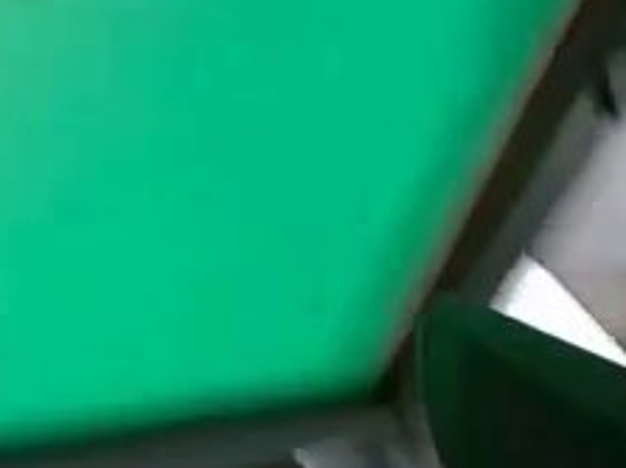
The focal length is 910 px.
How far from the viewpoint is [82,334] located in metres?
0.258

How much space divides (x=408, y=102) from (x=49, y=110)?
10.0cm

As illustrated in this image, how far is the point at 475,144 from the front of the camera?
0.921 feet

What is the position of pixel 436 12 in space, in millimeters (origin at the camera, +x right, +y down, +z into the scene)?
(29, -55, 237)

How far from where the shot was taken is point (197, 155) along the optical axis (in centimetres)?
23.1

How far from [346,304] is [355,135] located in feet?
0.235

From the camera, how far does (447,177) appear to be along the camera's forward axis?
285 mm

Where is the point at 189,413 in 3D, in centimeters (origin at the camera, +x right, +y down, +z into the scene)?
(-4.2, 6.1, 31.0)

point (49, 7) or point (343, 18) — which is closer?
point (49, 7)

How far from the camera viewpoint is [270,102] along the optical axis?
0.758 ft

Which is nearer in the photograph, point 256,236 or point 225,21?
point 225,21

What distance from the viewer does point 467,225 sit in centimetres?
30.5

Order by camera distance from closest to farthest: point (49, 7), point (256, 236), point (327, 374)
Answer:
point (49, 7) < point (256, 236) < point (327, 374)

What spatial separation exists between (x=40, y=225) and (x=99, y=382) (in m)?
0.072

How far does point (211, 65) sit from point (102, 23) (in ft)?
0.104

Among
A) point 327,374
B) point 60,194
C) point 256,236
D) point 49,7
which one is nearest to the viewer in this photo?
point 49,7

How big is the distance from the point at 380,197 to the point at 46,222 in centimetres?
10.1

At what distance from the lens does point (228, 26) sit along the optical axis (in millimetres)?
209

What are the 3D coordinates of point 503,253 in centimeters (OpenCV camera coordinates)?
(5.8, 0.6, 31.2)

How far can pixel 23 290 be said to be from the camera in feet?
0.768

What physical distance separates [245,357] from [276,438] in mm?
39

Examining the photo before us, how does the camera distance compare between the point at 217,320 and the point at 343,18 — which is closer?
the point at 343,18

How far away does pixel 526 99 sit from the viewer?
0.901 feet
